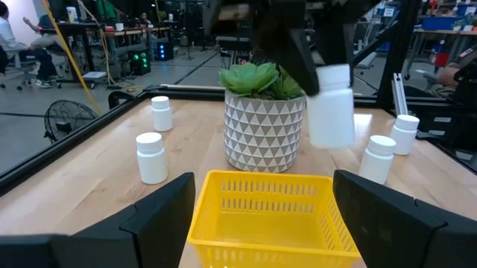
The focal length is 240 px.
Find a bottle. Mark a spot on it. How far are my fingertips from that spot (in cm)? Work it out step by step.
Where the fingertips would meet: at (262, 179), depth ≈ 11.0 cm
Bottle: at (378, 156), depth ≈ 35.3 cm
Ahead = object depth − fingertip depth = 35.3 − 11.0 = 24.3 cm
Right of the fingertips ≈ 19.3 cm
Down from the fingertips ≈ 0.9 cm
Distance = √(ahead² + right² + down²) = √(24.3² + 19.3² + 0.9²) = 31.0 cm
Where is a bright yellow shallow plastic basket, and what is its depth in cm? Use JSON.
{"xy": [269, 224], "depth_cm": 29.5}
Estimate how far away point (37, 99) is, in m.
3.276
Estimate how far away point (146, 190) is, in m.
0.344
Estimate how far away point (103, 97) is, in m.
3.207
